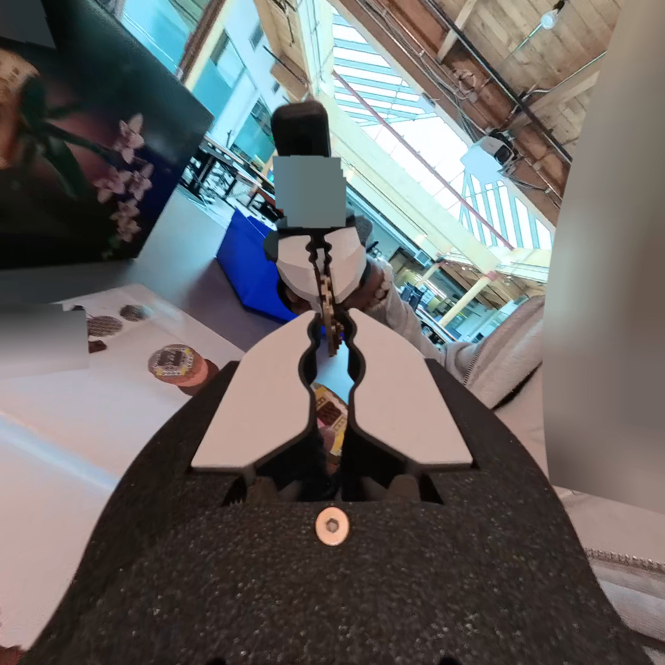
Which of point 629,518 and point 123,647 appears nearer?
point 123,647

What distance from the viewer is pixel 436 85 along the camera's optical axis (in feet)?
11.552

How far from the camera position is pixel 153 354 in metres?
0.243

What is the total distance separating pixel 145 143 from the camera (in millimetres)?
243

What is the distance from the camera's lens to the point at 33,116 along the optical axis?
16.4cm

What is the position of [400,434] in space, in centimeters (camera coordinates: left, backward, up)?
(-1.7, -7.0, -2.6)

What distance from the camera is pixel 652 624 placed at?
0.129m

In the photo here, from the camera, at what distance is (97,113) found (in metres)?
0.193

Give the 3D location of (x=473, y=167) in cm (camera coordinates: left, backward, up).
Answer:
(-186.3, -367.4, 217.8)

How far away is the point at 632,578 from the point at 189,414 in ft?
0.759

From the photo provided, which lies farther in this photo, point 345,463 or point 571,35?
point 571,35

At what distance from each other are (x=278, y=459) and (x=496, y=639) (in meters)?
0.046

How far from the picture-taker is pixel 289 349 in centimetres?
10.1

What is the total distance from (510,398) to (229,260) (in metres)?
0.463

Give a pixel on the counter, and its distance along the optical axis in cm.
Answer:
[54, 450], 14.4 cm

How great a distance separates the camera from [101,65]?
0.577 ft

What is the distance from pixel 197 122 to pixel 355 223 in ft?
0.661

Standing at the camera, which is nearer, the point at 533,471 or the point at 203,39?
the point at 533,471
